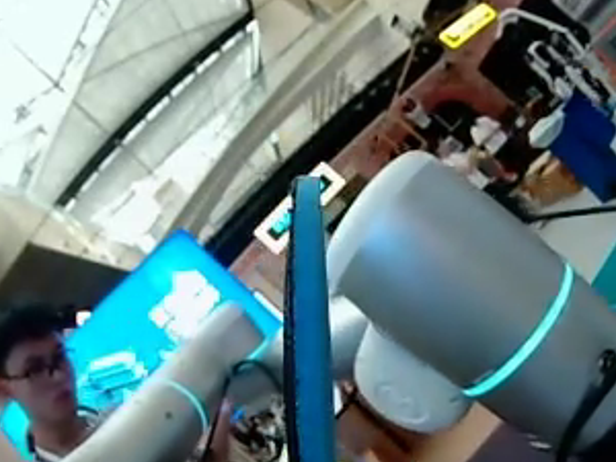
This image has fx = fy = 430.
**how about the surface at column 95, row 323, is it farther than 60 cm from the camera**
Yes

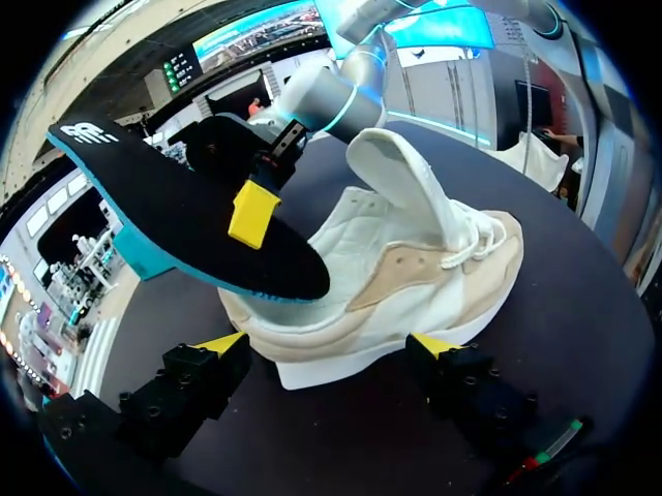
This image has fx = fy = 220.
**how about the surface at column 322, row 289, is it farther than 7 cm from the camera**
Yes

